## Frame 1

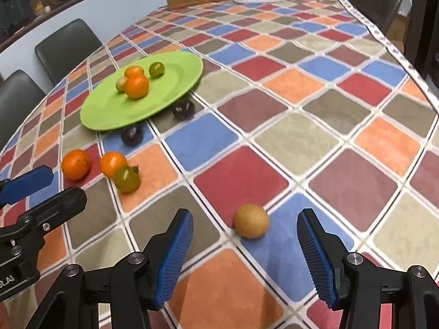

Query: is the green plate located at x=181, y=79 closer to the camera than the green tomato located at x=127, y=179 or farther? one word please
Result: farther
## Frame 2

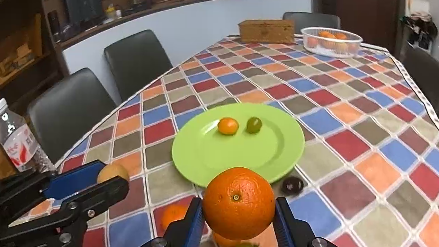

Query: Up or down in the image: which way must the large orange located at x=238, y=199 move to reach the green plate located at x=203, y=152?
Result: up
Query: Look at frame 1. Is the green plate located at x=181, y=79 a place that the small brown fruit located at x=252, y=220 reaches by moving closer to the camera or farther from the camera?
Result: farther
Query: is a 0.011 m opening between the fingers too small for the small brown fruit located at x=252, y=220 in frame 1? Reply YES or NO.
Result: YES
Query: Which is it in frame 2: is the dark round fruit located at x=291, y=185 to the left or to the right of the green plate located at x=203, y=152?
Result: right
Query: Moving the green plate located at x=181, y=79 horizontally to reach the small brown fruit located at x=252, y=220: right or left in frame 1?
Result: right
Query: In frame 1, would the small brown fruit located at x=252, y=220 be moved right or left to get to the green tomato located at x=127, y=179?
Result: left
